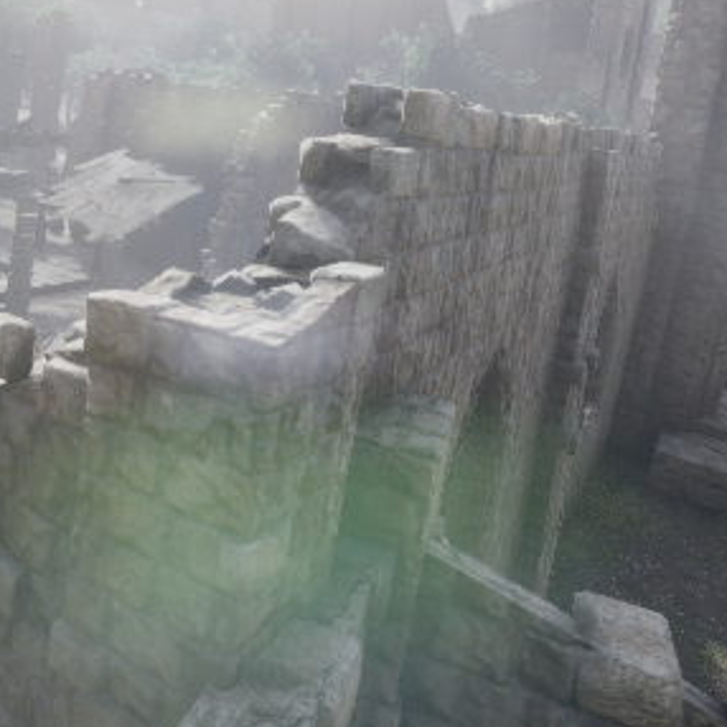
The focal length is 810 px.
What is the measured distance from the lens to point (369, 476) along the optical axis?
21.4 feet

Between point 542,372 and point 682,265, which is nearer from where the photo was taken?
point 542,372

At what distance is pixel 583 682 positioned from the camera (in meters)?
6.81

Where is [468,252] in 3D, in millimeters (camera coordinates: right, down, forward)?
(1007, -1149, 8272)

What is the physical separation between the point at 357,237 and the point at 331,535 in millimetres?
2012

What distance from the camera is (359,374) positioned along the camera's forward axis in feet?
17.8

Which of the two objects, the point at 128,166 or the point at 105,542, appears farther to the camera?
the point at 128,166

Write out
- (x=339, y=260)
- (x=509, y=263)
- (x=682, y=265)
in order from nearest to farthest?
(x=339, y=260)
(x=509, y=263)
(x=682, y=265)

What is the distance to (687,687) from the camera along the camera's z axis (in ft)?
24.0

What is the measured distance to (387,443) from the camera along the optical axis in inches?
254

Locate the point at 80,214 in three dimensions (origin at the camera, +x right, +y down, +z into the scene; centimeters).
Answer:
(-835, -436, 2265)

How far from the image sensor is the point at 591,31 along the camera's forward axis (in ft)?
148

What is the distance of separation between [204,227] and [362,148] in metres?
23.4

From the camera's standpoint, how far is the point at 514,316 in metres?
10.5

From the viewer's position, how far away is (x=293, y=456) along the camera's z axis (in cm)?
482

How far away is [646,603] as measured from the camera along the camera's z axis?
17246 mm

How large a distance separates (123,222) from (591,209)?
14449mm

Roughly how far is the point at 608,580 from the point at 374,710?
11.7 meters

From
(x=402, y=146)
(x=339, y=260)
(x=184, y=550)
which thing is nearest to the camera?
(x=184, y=550)

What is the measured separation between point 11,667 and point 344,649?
2.71 metres

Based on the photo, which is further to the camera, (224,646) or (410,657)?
(410,657)

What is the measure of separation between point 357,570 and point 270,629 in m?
1.19

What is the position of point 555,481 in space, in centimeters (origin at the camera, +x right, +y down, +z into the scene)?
(294, 173, 1429)
